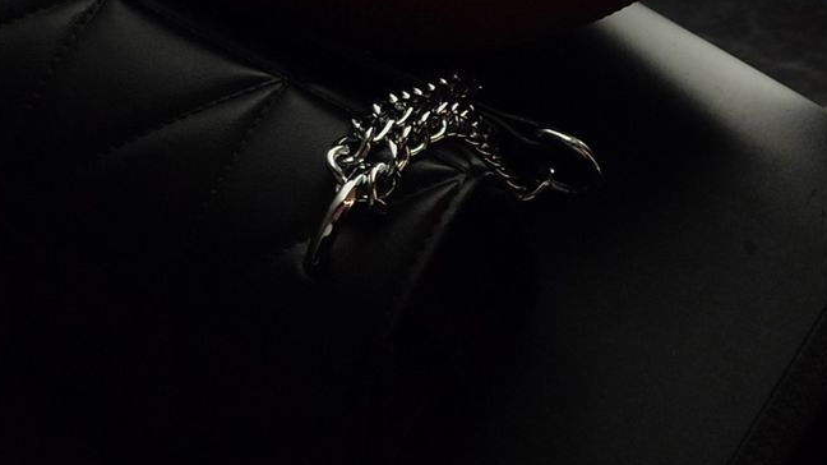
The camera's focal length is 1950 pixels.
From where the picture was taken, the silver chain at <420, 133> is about five hundred fifty-two millimetres away.
